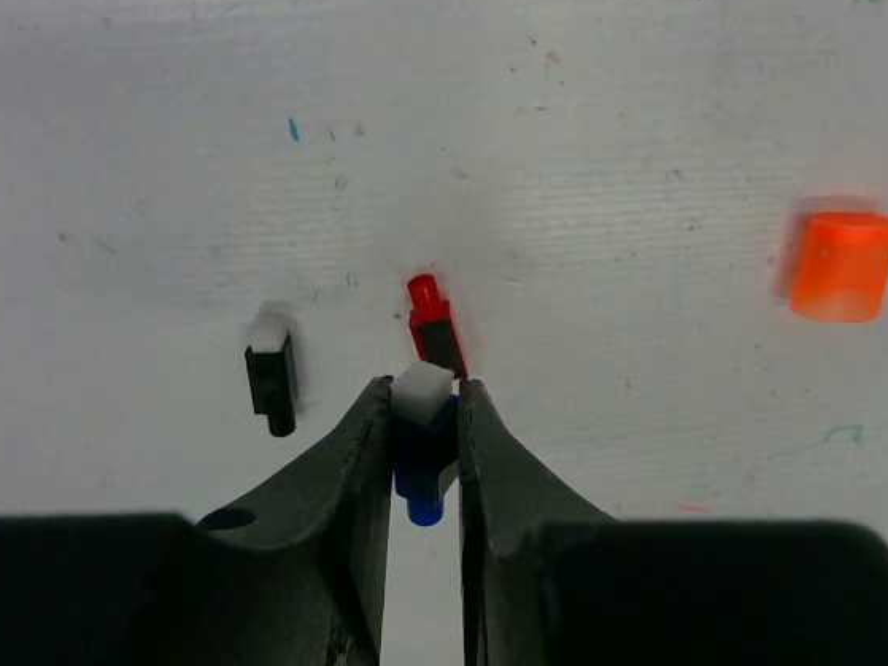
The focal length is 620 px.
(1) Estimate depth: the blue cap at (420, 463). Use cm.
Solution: The camera is 13.0 centimetres from the blue cap at (420, 463).
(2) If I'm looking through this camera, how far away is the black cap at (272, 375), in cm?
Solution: Roughly 19.1 centimetres.
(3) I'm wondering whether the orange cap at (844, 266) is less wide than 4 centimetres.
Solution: yes
